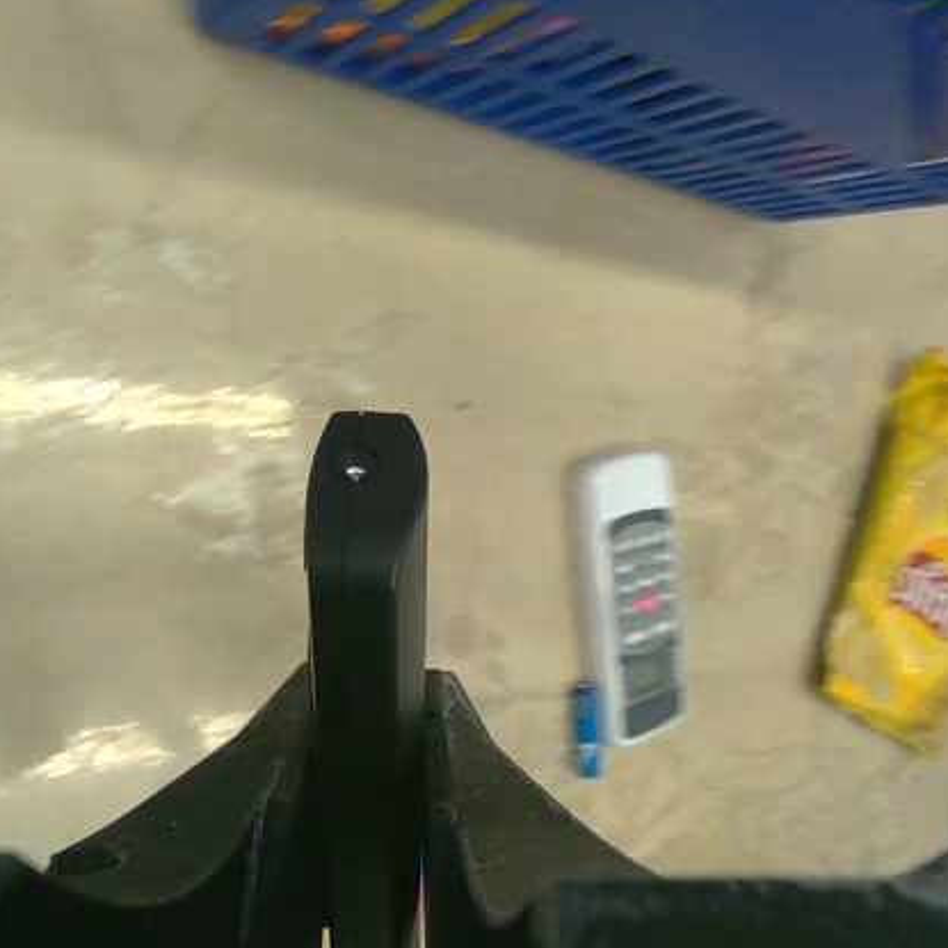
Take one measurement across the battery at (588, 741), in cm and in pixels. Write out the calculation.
Physical size ≈ 4.3 cm
Endpoints: (588, 684), (588, 777)
Size in the image = 777 − 684 = 93 px
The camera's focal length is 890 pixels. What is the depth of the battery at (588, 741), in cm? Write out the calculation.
Distance = focal length × physical size / size in the image = 890 × 4.3 / 93 = 41.2 cm
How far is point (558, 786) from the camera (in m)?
0.402
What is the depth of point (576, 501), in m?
0.392
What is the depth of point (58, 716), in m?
0.269
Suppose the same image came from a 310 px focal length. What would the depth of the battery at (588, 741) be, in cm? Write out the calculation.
Distance = focal length × physical size / size in the image = 310 × 4.3 / 93 = 14.3 cm
